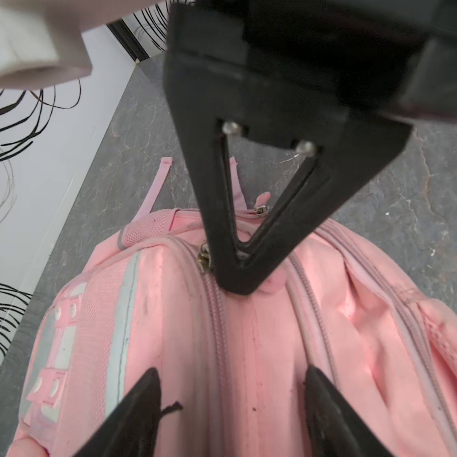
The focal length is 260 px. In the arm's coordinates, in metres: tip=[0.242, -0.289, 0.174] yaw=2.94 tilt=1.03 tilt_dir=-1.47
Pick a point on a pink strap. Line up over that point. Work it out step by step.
Pink strap: pixel (166, 160)
Where the gripper would land: (241, 379)
Offset right in the picture ≈ -0.205 m
Offset up in the picture ≈ 0.319 m
Picture right, in the arm's axes = (cos(yaw), sin(yaw)) = (cos(2.94), sin(2.94)) = (-0.980, 0.200)
Picture up, in the arm's axes = (-sin(yaw), cos(yaw)) = (-0.200, -0.980)
Move = offset right · picture right + offset up · picture up = -0.205 · (-0.980, 0.200) + 0.319 · (-0.200, -0.980) = (0.137, -0.354) m
New position = tip + move = (0.242, -0.289) + (0.137, -0.354) = (0.379, -0.643) m
Distance to move = √(0.137² + (-0.354)²) = 0.380 m
Lined up before moving (within 0.02 m)? 0.380 ≥ 0.02, so no
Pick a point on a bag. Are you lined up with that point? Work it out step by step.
Bag: pixel (405, 383)
Where the gripper would land: (241, 379)
Offset right in the picture ≈ 0.060 m
Offset up in the picture ≈ -0.002 m
Picture right, in the arm's axes = (cos(yaw), sin(yaw)) = (cos(2.94), sin(2.94)) = (-0.980, 0.200)
Picture up, in the arm's axes = (-sin(yaw), cos(yaw)) = (-0.200, -0.980)
Move = offset right · picture right + offset up · picture up = 0.060 · (-0.980, 0.200) + (-0.002) · (-0.200, -0.980) = (-0.058, 0.014) m
New position = tip + move = (0.242, -0.289) + (-0.058, 0.014) = (0.184, -0.275) m
Distance to move = √((-0.058)² + 0.014²) = 0.060 m
Lined up (within 0.02 m)? 0.060 ≥ 0.02, so no
